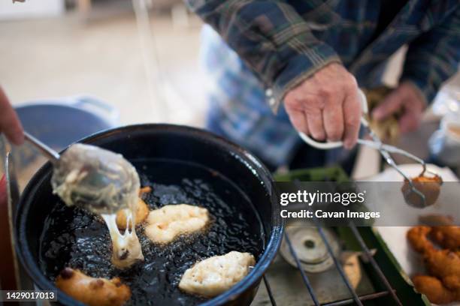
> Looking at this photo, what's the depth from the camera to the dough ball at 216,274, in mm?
660 mm
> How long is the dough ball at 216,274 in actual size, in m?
0.085 m
